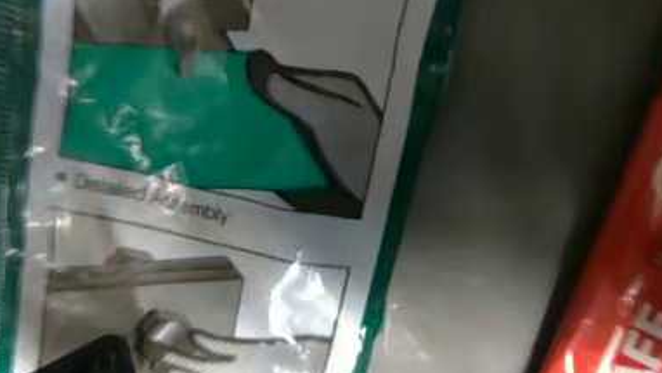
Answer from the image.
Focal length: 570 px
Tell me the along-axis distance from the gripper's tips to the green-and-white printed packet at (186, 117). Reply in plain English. The forward offset of the green-and-white printed packet at (186, 117) from the gripper's fingertips along the gripper's axis is 0.021m.
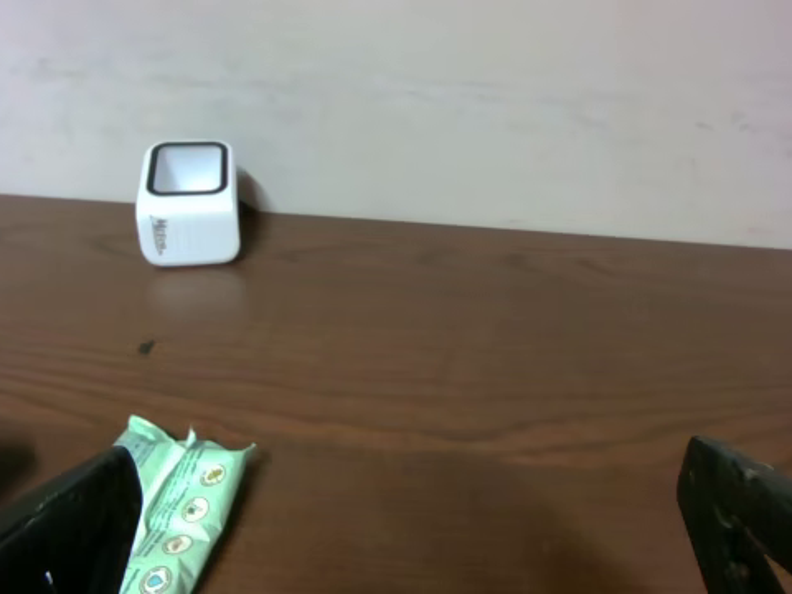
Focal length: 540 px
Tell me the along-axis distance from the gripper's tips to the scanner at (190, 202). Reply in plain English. The forward offset of the scanner at (190, 202) from the gripper's fingertips along the gripper's axis is 0.396m.
